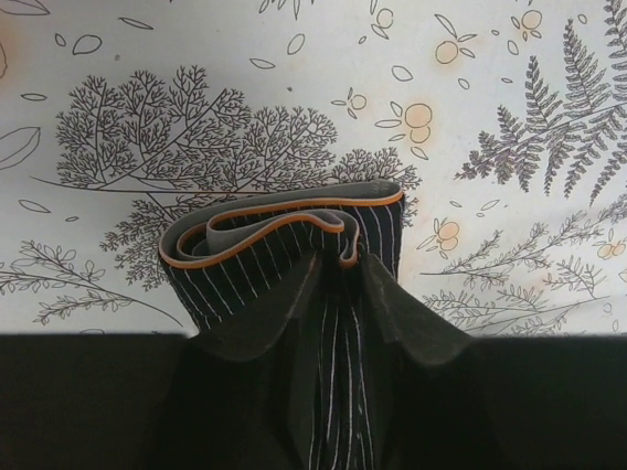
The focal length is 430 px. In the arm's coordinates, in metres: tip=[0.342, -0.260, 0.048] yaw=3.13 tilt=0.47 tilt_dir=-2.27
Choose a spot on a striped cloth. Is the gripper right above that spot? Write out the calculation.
Striped cloth: pixel (229, 254)
Spot straight below the gripper: (340, 261)
Error right in the image ≈ -0.036 m
Error up in the image ≈ 0.008 m
Image right, in the arm's axes = (cos(yaw), sin(yaw)) = (cos(3.13), sin(3.13)) = (-1.000, 0.012)
Image up, in the arm's axes = (-sin(yaw), cos(yaw)) = (-0.012, -1.000)
Move = error right * image right + error up * image up = -0.036 * (-1.000, 0.012) + 0.008 * (-0.012, -1.000) = (0.036, -0.008) m
New position = tip + move = (0.342, -0.260) + (0.036, -0.008) = (0.378, -0.268) m
Length of the move = sqrt(0.036^2 + (-0.008)^2) = 0.037 m
Lined up (within 0.02 m)? 0.037 >= 0.02, so no
